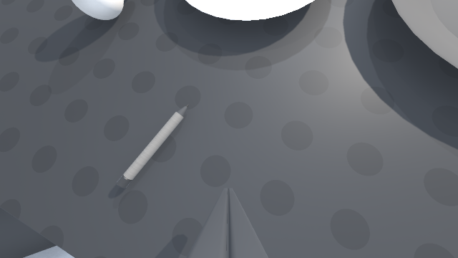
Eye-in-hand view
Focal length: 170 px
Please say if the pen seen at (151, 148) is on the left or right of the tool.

Left.

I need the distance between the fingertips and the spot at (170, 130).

80 millimeters.

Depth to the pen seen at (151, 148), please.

149 millimeters.

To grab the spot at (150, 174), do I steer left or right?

Left.

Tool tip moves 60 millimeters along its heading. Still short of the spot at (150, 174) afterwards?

No.

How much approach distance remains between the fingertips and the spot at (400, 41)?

69 millimeters.

